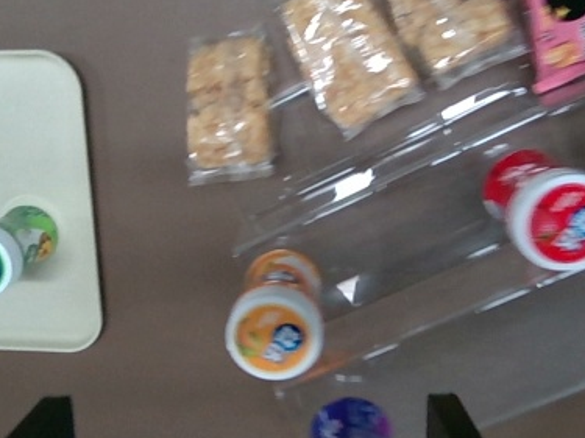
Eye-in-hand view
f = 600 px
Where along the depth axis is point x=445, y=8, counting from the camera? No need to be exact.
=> 16 inches
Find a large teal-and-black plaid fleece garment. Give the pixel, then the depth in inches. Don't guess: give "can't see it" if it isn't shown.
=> can't see it
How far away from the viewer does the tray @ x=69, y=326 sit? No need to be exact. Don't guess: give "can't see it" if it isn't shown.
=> 22 inches
